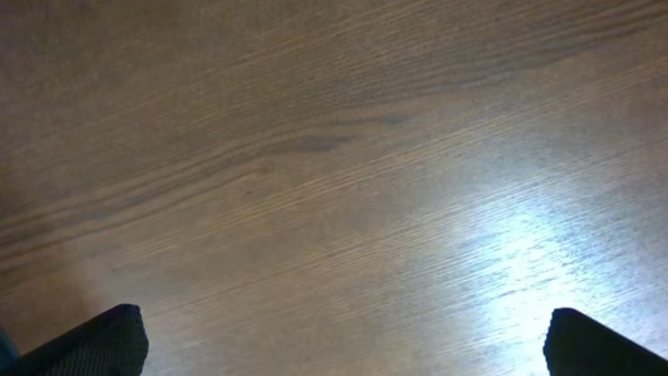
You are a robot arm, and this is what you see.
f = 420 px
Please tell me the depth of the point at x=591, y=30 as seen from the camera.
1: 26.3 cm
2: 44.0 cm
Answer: 1: 26.3 cm
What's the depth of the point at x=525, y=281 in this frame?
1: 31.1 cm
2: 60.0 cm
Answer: 1: 31.1 cm
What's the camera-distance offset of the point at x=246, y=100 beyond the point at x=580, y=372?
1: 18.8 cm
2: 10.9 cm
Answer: 1: 18.8 cm
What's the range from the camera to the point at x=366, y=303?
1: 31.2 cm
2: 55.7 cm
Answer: 1: 31.2 cm
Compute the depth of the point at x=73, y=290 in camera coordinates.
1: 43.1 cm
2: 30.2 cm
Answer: 2: 30.2 cm
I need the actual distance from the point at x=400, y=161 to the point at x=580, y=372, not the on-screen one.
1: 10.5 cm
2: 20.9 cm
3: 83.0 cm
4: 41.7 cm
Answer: 2: 20.9 cm
